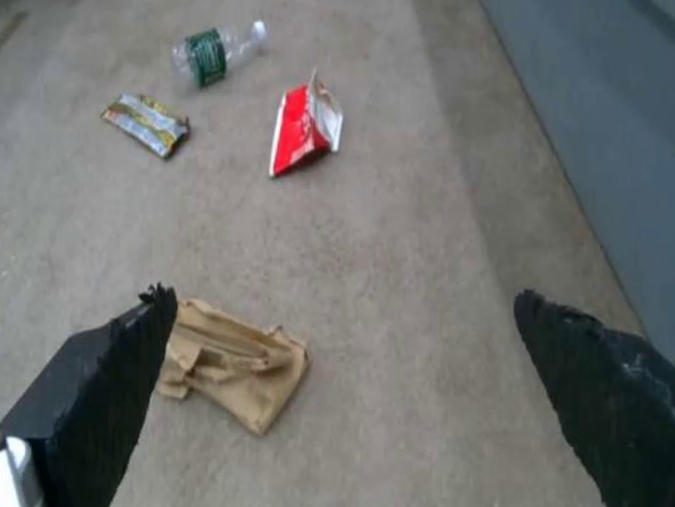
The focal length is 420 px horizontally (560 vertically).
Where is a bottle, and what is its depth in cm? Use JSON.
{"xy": [205, 56], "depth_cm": 72.0}
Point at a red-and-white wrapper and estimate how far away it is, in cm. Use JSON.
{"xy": [310, 116], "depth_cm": 58.5}
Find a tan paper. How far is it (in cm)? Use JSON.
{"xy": [248, 368], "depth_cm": 38.6}
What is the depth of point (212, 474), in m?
0.374
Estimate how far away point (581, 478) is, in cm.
33.6
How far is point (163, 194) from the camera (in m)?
0.601
